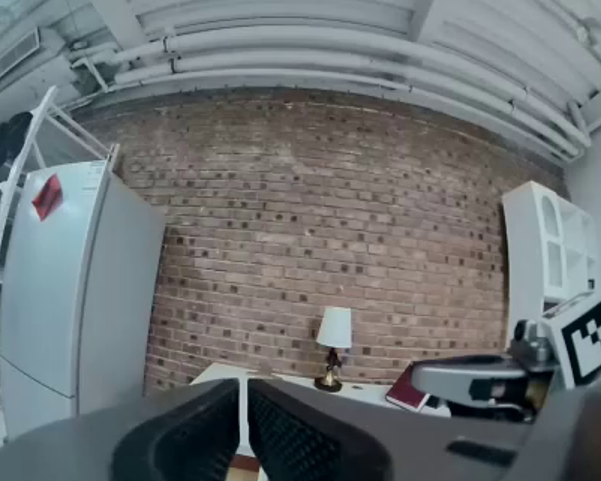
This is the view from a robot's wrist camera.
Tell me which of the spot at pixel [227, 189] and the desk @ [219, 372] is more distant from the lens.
The spot at pixel [227, 189].
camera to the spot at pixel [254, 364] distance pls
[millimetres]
1036 millimetres.
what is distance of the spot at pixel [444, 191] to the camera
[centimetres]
137.6 centimetres.
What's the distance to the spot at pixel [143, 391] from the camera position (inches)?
34.0 inches.
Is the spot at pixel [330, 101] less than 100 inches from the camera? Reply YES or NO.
YES.
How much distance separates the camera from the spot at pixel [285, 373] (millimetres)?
1042 millimetres.
